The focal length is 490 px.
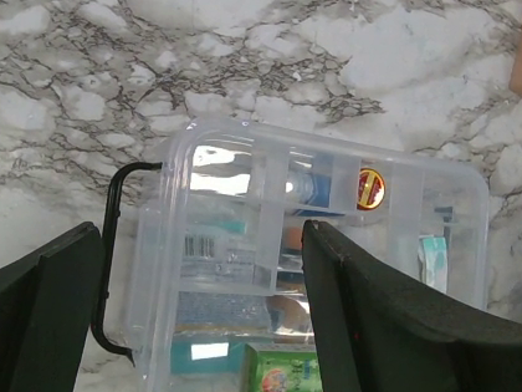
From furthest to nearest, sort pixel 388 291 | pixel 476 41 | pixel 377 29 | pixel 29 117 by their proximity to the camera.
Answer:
pixel 476 41 → pixel 377 29 → pixel 29 117 → pixel 388 291

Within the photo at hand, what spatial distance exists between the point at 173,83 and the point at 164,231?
0.527ft

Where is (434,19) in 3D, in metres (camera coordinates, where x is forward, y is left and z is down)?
(0.468, -0.165, -0.169)

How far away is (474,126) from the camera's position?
48.7 centimetres

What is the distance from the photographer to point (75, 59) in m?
0.336

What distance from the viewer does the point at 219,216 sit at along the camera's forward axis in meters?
0.336

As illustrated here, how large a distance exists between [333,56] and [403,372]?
381mm

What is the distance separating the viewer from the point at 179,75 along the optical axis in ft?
1.205

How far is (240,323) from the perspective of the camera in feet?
1.179

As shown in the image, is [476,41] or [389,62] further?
[476,41]

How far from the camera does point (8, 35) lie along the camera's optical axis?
31.7 centimetres

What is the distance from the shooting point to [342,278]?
4.13 inches

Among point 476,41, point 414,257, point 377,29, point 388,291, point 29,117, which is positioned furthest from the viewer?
point 476,41

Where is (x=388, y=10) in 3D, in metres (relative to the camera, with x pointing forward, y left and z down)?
(0.446, -0.116, -0.170)

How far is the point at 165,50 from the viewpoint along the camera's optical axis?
1.190 feet

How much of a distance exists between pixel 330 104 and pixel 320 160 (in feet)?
0.437

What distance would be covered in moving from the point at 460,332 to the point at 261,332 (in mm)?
317

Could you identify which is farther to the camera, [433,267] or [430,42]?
[430,42]

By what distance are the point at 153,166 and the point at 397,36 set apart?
258 mm

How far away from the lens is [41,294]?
0.315ft

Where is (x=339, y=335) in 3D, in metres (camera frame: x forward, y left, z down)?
(0.109, -0.017, 0.030)

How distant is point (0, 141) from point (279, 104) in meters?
0.214

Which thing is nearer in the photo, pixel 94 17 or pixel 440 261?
pixel 440 261
